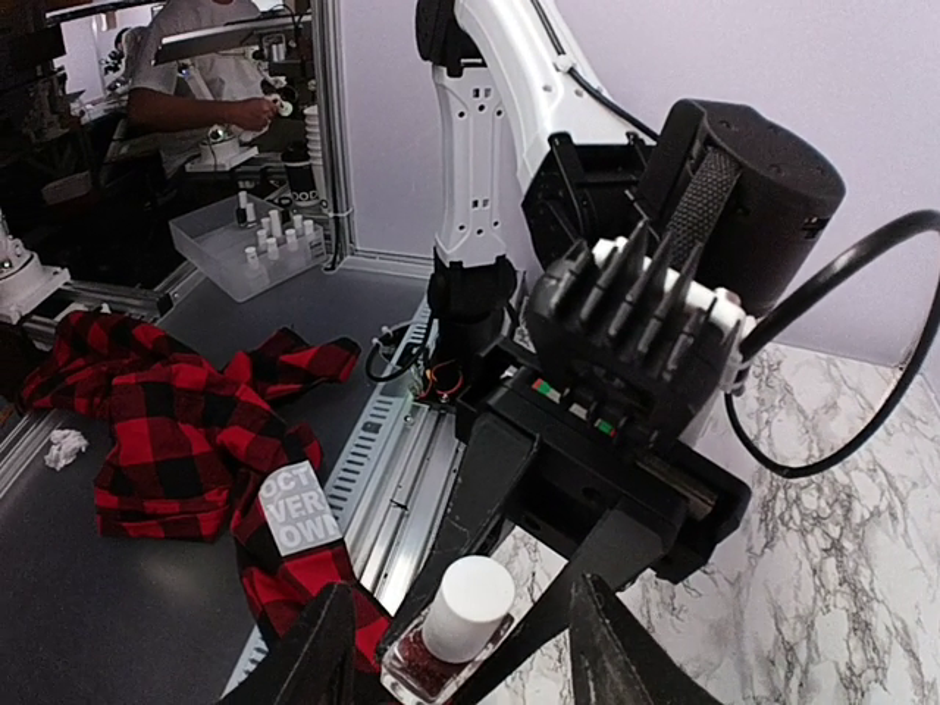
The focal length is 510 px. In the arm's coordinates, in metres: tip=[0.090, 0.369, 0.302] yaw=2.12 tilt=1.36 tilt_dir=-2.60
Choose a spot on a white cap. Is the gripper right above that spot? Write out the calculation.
White cap: at (472, 605)
Going straight down, the gripper lands at: (463, 605)
Gap right in the picture ≈ 0.001 m
Gap up in the picture ≈ 0.000 m
Picture right, in the arm's axes = (cos(yaw), sin(yaw)) = (cos(2.12), sin(2.12)) = (-0.522, 0.853)
Picture up, in the arm's axes = (-sin(yaw), cos(yaw)) = (-0.853, -0.522)
Move = gap right · picture right + gap up · picture up = 0.001 · (-0.522, 0.853) + 0.000 · (-0.853, -0.522) = (-0.001, 0.001) m
New position = tip + move = (0.090, 0.369) + (-0.001, 0.001) = (0.089, 0.370) m
Length of the move = √((-0.001)² + 0.001²) = 0.001 m
Lined up (within 0.02 m)? 0.001 < 0.02, so yes
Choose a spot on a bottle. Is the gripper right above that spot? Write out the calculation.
Bottle: at (445, 645)
Going straight down, the gripper lands at: (463, 605)
Gap right in the picture ≈ -0.004 m
Gap up in the picture ≈ -0.002 m
Picture right, in the arm's axes = (cos(yaw), sin(yaw)) = (cos(2.12), sin(2.12)) = (-0.522, 0.853)
Picture up, in the arm's axes = (-sin(yaw), cos(yaw)) = (-0.853, -0.522)
Move = gap right · picture right + gap up · picture up = -0.004 · (-0.522, 0.853) + (-0.002) · (-0.853, -0.522) = (0.004, -0.002) m
New position = tip + move = (0.090, 0.369) + (0.004, -0.002) = (0.094, 0.367) m
Length of the move = √(0.004² + (-0.002)²) = 0.004 m
Lined up (within 0.02 m)? 0.004 < 0.02, so yes
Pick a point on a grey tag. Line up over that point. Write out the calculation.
Grey tag: at (298, 514)
Going straight down, the gripper lands at: (463, 605)
Gap right in the picture ≈ -0.114 m
Gap up in the picture ≈ 0.167 m
Picture right, in the arm's axes = (cos(yaw), sin(yaw)) = (cos(2.12), sin(2.12)) = (-0.522, 0.853)
Picture up, in the arm's axes = (-sin(yaw), cos(yaw)) = (-0.853, -0.522)
Move = gap right · picture right + gap up · picture up = -0.114 · (-0.522, 0.853) + 0.167 · (-0.853, -0.522) = (-0.083, -0.184) m
New position = tip + move = (0.090, 0.369) + (-0.083, -0.184) = (0.007, 0.185) m
Length of the move = √((-0.083)² + (-0.184)²) = 0.202 m
Already lined up (within 0.02 m)? 0.202 ≥ 0.02, so no
